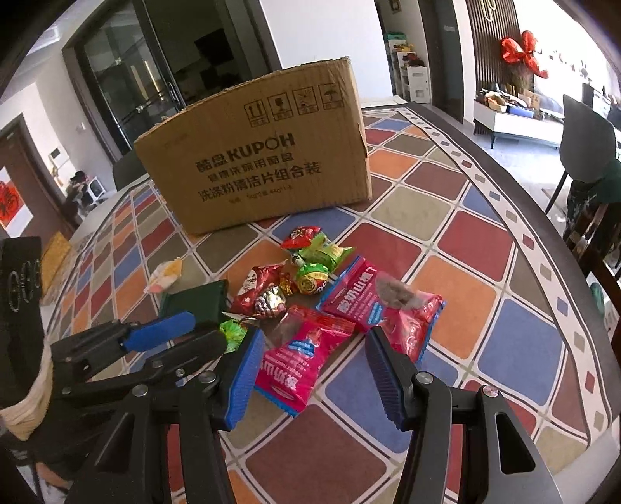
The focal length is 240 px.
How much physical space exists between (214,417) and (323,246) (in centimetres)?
16.1

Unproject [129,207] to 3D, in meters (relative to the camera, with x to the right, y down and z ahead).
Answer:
(-0.511, -0.164, 0.501)

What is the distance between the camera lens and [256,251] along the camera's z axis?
0.24 meters

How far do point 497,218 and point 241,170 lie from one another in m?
0.27

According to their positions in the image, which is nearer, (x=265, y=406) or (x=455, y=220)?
(x=265, y=406)

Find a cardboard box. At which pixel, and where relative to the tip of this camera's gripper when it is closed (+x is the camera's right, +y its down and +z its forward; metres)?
(264, 163), offset (-0.048, -0.135, 0.079)

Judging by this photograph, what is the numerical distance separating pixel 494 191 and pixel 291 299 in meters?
0.26

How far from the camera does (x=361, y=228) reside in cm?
22.7

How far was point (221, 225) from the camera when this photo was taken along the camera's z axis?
272 millimetres

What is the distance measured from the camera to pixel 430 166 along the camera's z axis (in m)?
0.27

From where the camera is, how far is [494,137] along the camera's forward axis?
146.5 centimetres

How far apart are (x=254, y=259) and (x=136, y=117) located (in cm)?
197.7

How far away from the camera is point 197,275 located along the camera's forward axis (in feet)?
0.80

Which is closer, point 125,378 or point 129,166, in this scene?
point 125,378

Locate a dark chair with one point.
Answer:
[586, 155]

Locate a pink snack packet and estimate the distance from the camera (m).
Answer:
[299,357], 0.134 m

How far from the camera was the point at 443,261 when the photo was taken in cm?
18.2

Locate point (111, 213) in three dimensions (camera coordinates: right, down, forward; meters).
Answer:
(-0.651, -0.172, 0.552)

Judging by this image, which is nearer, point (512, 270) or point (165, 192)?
point (512, 270)

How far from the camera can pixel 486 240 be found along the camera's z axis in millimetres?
182
